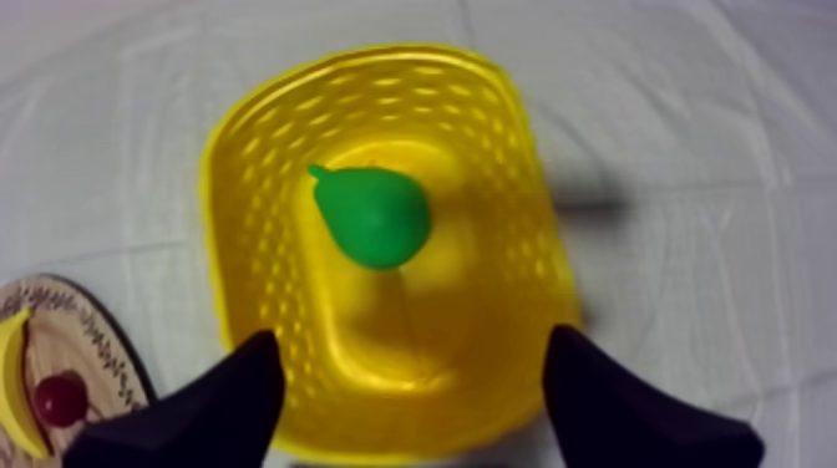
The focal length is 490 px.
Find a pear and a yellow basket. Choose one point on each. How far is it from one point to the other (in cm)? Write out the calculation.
Pear: at (370, 198), depth: about 28.2 cm
Yellow basket: at (414, 341), depth: about 32.4 cm
Difference across the image: about 9.7 cm
Depth difference = 32.4 - 28.2 = 4.2 cm
Total distance = sqrt(difference across the image^2 + depth difference^2) = sqrt(9.7^2 + 4.2^2) = 10.6 cm
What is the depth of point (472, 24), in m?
0.357
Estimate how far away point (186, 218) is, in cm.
35.2
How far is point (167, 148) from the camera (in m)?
0.361
